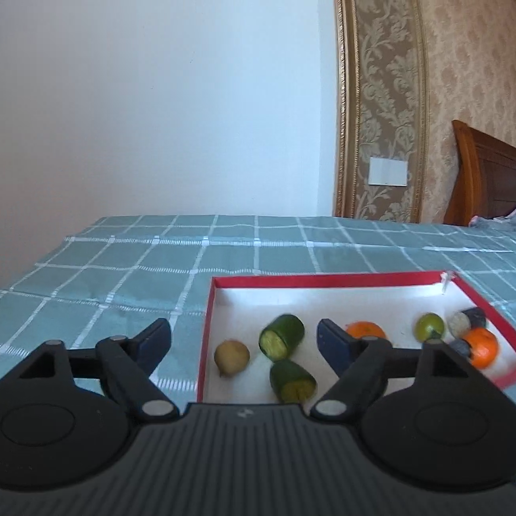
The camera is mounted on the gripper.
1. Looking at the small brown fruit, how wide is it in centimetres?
approx. 2.8 cm
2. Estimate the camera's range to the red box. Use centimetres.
approx. 32.3 cm
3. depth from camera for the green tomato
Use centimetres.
approx. 23.8 cm
